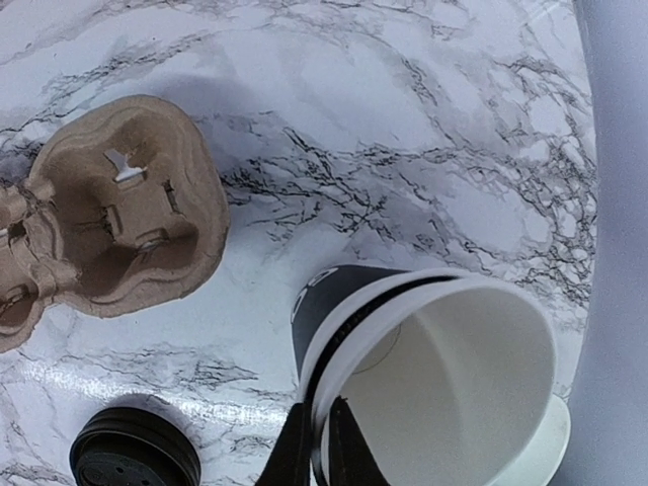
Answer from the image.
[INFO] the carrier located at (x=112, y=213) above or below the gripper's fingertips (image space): Above
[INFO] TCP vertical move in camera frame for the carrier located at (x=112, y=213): Up
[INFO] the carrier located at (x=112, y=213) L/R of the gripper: Left
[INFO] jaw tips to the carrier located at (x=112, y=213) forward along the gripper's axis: 0.114 m
